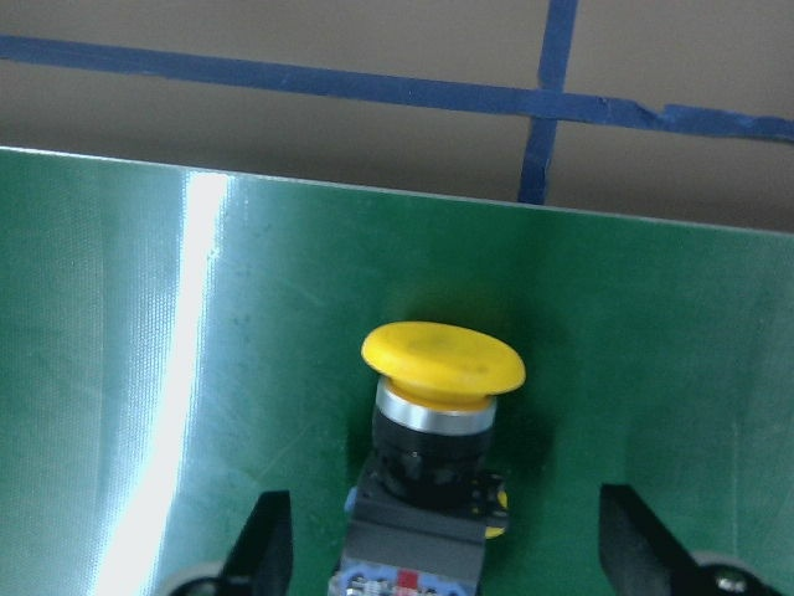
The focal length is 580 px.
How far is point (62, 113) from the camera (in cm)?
23.2
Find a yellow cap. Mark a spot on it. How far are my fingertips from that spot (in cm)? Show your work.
Where the fingertips would meet: pixel (441, 505), depth ≈ 16.0 cm
Yellow cap: pixel (442, 366), depth ≈ 14.1 cm
Ahead = object depth - fingertip depth = 14.1 - 16.0 = -1.9 cm
Right of the fingertips ≈ -0.1 cm
Down from the fingertips ≈ -4.1 cm
Total distance = sqrt(ahead^2 + right^2 + down^2) = sqrt((-1.9)^2 + (-0.1)^2 + (-4.1)^2) = 4.5 cm
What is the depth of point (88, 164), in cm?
16.2
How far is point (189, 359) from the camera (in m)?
0.17
